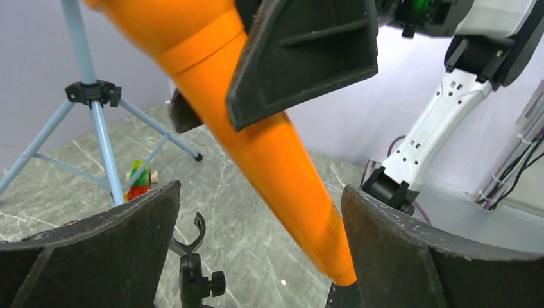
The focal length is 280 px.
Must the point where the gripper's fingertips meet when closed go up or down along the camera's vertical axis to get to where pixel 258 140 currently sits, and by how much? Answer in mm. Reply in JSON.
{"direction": "up", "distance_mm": 24}

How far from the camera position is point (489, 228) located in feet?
2.025

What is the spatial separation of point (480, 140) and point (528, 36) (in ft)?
1.166

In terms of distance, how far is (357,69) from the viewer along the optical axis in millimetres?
131

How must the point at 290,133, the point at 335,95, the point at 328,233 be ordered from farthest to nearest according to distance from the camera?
the point at 335,95 → the point at 328,233 → the point at 290,133

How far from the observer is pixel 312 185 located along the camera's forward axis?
0.133m

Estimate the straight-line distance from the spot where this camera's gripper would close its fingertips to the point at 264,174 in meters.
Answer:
0.029

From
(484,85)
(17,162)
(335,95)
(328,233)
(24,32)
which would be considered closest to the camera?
(328,233)

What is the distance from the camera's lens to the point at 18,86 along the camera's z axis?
569 millimetres

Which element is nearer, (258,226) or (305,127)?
(258,226)

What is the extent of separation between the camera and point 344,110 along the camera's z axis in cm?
75.6

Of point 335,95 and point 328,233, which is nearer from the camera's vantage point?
point 328,233

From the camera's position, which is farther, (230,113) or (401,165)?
(401,165)

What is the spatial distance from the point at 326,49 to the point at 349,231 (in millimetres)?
86

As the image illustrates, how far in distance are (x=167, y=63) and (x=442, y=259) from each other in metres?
0.102

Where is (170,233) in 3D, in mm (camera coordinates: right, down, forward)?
(-50, 39, 137)

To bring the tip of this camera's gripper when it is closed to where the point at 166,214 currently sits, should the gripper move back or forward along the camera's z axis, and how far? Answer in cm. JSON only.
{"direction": "back", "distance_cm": 1.9}

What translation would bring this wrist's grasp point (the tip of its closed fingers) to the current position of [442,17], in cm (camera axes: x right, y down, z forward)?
(14.6, -13.1, 7.4)

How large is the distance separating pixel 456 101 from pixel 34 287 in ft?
1.653

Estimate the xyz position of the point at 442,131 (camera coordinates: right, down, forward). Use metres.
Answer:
(0.268, -0.037, 0.429)

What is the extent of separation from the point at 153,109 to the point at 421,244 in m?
0.952

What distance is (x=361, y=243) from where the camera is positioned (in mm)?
115

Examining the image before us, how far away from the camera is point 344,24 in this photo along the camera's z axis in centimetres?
12.4

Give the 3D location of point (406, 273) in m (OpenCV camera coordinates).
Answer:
(0.038, 0.033, 0.078)

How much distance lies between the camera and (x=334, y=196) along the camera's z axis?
0.654 metres

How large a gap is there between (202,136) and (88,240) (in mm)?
745

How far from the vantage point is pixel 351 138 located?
2.577 ft
